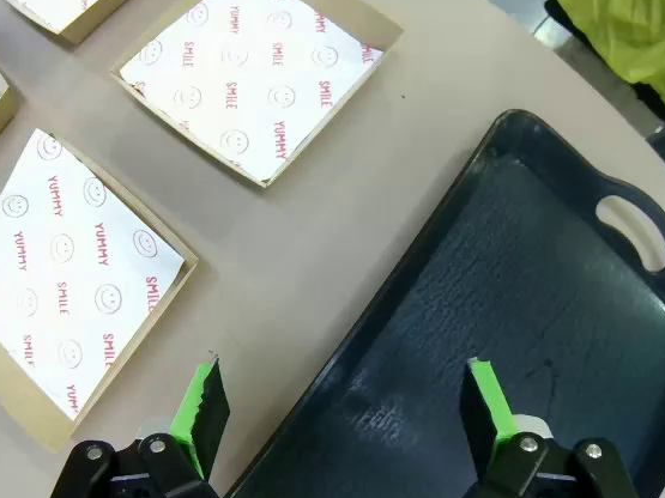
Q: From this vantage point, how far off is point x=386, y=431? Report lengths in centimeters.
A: 23.8
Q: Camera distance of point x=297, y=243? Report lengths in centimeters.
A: 25.8
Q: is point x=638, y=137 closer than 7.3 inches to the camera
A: No
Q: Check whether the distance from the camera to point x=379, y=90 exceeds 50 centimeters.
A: No
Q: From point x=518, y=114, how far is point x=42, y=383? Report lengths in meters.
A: 0.355
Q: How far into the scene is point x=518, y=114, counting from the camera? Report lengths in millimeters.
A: 262
